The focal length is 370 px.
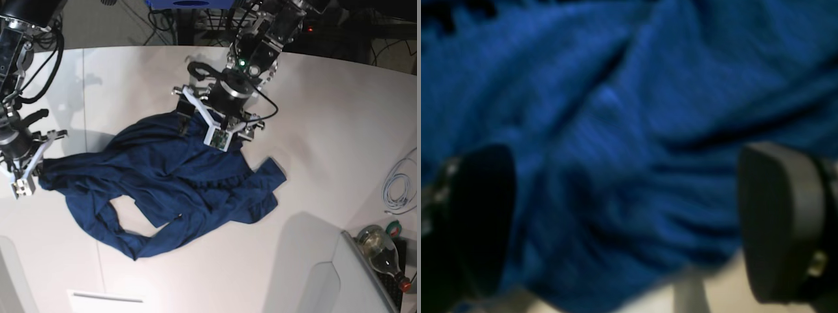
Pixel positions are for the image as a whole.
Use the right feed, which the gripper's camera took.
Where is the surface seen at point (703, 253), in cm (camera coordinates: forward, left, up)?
(16.5, -3.3, -4.4)

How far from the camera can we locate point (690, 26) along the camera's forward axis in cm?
18.4

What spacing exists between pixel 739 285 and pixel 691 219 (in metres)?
0.039

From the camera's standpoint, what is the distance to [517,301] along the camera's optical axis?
16.7 centimetres

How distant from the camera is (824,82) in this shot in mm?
179

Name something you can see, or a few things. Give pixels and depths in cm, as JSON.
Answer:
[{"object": "shirt", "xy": [627, 108], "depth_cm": 16.8}]

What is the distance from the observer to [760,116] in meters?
0.177

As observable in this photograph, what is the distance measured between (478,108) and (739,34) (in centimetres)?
12.9

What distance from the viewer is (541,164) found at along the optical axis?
0.564ft

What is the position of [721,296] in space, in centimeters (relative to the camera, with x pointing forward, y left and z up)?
(16.7, -4.2, -6.5)

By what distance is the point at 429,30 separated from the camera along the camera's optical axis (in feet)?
0.678

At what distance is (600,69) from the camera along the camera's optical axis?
18.7 cm

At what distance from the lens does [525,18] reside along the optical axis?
0.194m

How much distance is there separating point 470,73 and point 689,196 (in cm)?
12.2

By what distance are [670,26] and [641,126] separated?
51 mm
